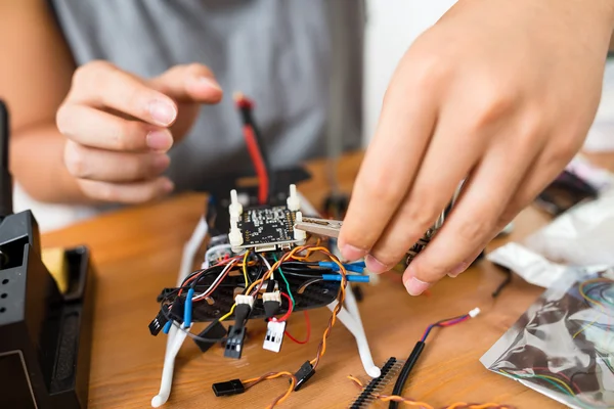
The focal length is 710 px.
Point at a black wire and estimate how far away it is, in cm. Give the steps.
Position in the image: (260, 146)
Endpoints: (246, 106), (274, 190)
Size in pixels = sqrt((274 - 246)^2 + (190 - 106)^2) = 89 px
True size ≈ 5.5 cm
Depth = focal length * true size / size in pixels = 710 * 5.5 / 89 = 43.9 cm
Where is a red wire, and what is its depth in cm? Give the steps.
Position in the image: (257, 163)
Endpoints: (248, 125), (265, 201)
Size in pixels = sqrt((265 - 248)^2 + (201 - 125)^2) = 78 px
True size ≈ 5.0 cm
Depth = focal length * true size / size in pixels = 710 * 5.0 / 78 = 45.5 cm
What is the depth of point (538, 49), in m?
0.29
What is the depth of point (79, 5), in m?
0.49
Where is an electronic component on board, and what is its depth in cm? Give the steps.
Position in the image: (265, 225)
Endpoints: (230, 228), (301, 216)
Size in pixels = sqrt((301 - 230)^2 + (228 - 216)^2) = 72 px
True size ≈ 3.4 cm
Depth = focal length * true size / size in pixels = 710 * 3.4 / 72 = 33.5 cm
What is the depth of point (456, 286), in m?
0.39
